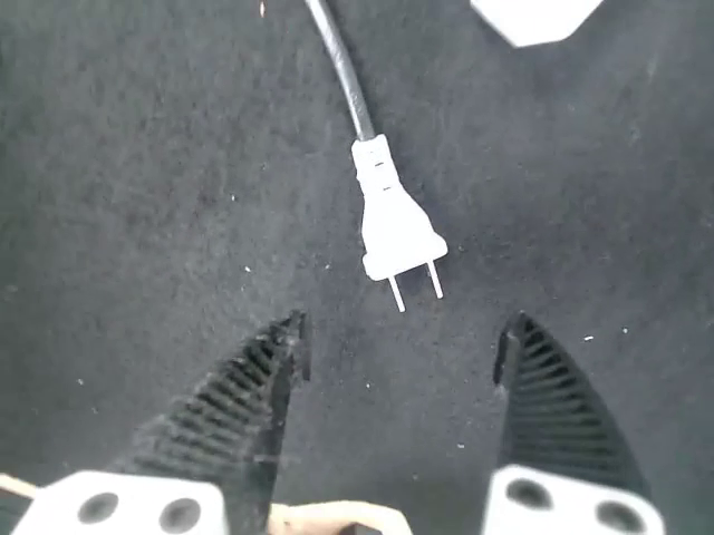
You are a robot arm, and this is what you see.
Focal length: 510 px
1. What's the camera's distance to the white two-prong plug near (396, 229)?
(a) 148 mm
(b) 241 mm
(a)
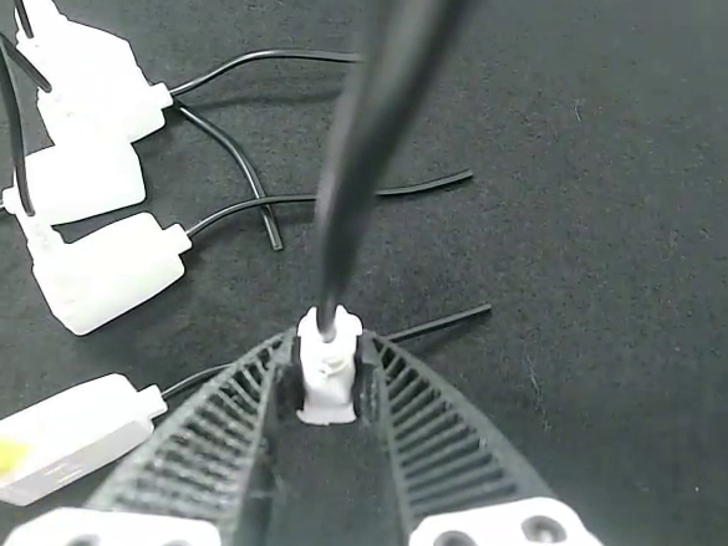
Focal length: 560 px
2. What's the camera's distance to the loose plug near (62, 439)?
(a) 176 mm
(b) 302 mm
(a)
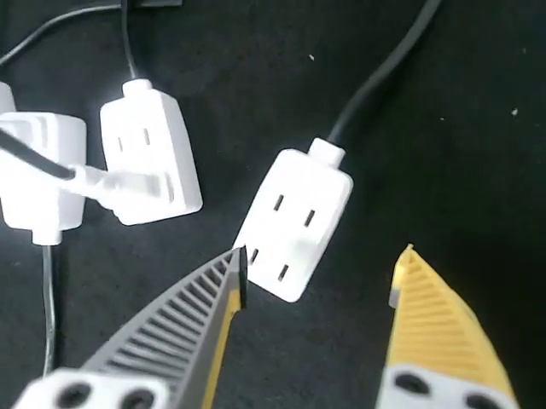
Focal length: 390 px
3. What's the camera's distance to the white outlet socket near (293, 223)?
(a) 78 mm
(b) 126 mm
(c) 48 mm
(b)
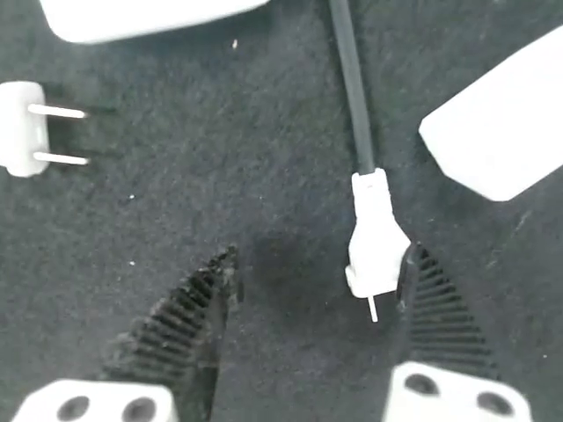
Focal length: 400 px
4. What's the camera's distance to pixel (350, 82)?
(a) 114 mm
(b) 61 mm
(a)
